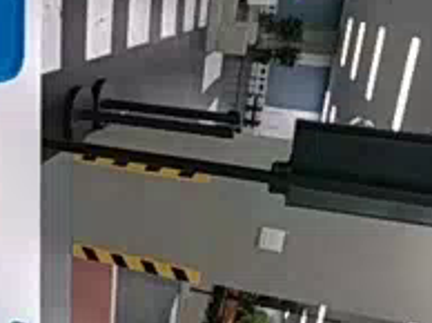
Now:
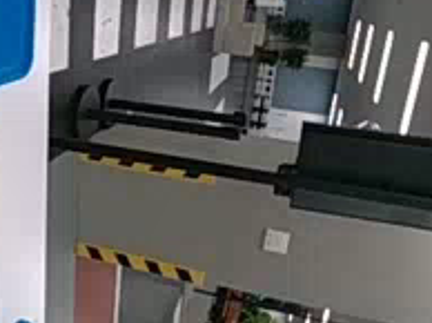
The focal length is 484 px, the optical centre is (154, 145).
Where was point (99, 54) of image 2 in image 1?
[91, 54]
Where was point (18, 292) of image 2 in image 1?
[14, 293]
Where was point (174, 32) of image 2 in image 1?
[167, 31]
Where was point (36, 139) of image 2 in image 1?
[29, 140]
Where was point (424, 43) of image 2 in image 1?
[415, 39]
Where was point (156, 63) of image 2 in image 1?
[150, 63]
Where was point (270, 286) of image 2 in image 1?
[266, 284]
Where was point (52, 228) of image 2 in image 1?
[47, 229]
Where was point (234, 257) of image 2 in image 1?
[230, 255]
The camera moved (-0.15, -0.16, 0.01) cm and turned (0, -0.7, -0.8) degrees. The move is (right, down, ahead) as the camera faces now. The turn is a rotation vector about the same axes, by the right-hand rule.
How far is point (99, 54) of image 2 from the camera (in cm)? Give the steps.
Match in image 1: (91, 54)
Lens distortion: small
With the camera's turn undone = (91, 54) rotated by (0, 0.7, 0.8) degrees = (98, 53)
Shift in x = 98 - 99 = -1 px, too small to triangulate
Estimated depth ~ 283.4 cm
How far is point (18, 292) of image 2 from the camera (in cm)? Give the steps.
Match in image 1: (14, 293)
Lens distortion: small
With the camera's turn undone = (14, 293) rotated by (0, 0.7, 0.8) degrees = (18, 291)
Shift in y = 291 - 292 = -1 px, too small to triangulate
Estimated depth ~ 71.9 cm
